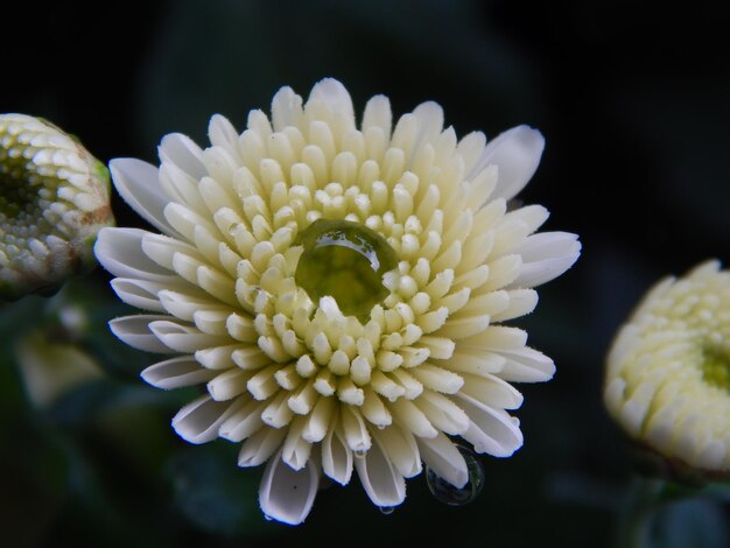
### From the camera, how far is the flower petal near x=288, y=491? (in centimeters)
Roughly 10.6 centimeters.

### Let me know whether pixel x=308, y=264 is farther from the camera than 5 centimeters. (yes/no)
Yes

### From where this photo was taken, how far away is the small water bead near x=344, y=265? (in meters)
Depth: 0.110 meters.

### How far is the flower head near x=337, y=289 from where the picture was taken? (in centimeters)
The depth is 11.0 centimeters.

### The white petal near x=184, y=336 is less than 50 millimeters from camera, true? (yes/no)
No

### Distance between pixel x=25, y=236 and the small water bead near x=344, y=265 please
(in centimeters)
Close to 2.4 centimeters.

